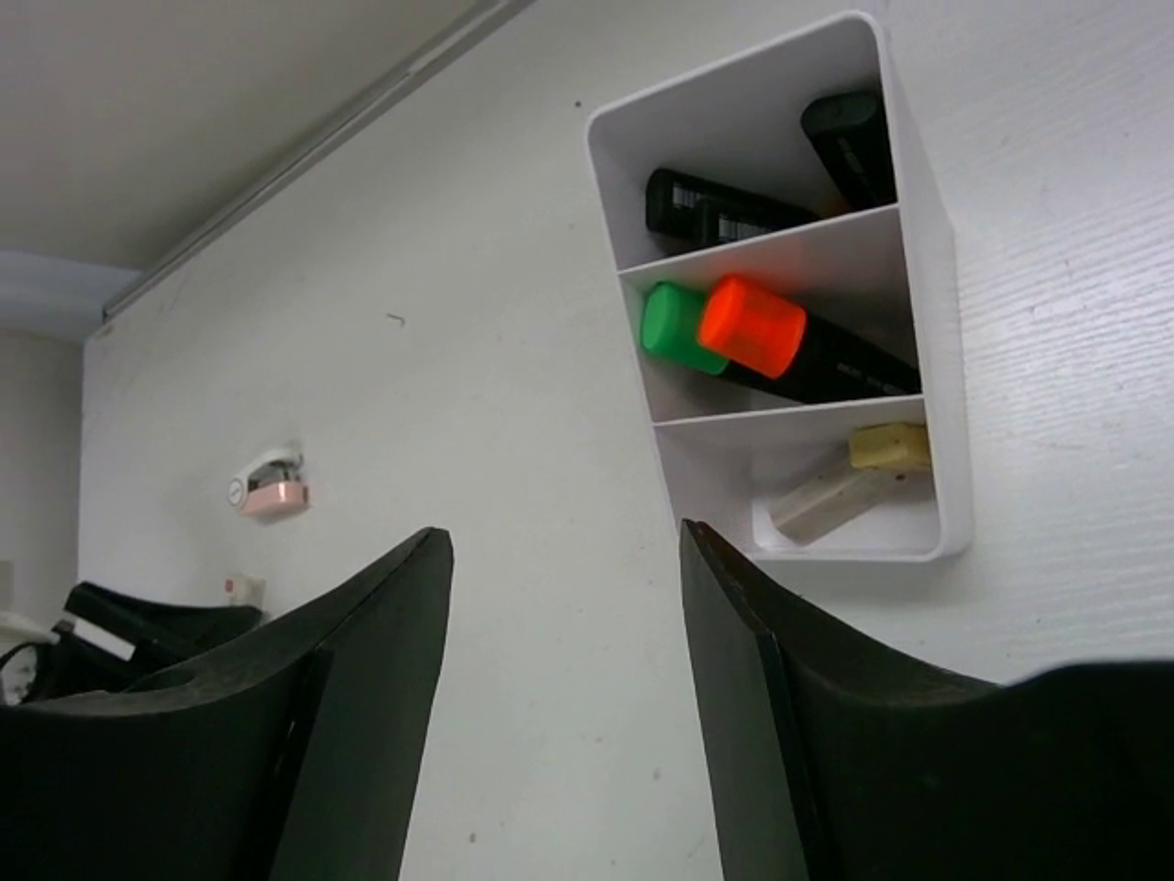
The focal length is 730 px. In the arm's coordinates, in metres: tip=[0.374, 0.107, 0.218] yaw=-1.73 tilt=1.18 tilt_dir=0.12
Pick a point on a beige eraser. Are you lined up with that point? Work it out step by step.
Beige eraser: at (899, 445)
Where the gripper would land if lowered straight down: (844, 570)
Gap right in the image ≈ 0.038 m
Gap up in the image ≈ 0.040 m
Image right, in the arm's axes = (cos(yaw), sin(yaw)) = (cos(-1.73), sin(-1.73)) = (-0.159, -0.987)
Image up, in the arm's axes = (-sin(yaw), cos(yaw)) = (0.987, -0.159)
Move = gap right · image right + gap up · image up = 0.038 · (-0.159, -0.987) + 0.040 · (0.987, -0.159) = (0.033, -0.044) m
Goal = tip + move = (0.374, 0.107) + (0.033, -0.044) = (0.407, 0.063) m
Length of the move = √(0.033² + (-0.044)²) = 0.055 m
Lined up (within 0.02 m)? 0.055 ≥ 0.02, so no
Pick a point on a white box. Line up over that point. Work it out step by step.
White box: at (874, 270)
Where the gripper would land if lowered straight down: (844, 570)
Gap right in the image ≈ 0.041 m
Gap up in the image ≈ 0.094 m
Image right, in the arm's axes = (cos(yaw), sin(yaw)) = (cos(-1.73), sin(-1.73)) = (-0.159, -0.987)
Image up, in the arm's axes = (-sin(yaw), cos(yaw)) = (0.987, -0.159)
Move = gap right · image right + gap up · image up = 0.041 · (-0.159, -0.987) + 0.094 · (0.987, -0.159) = (0.086, -0.055) m
Goal = tip + move = (0.374, 0.107) + (0.086, -0.055) = (0.460, 0.052) m
Length of the move = √(0.086² + (-0.055)²) = 0.102 m
Lined up before the move (within 0.02 m)? 0.102 ≥ 0.02, so no
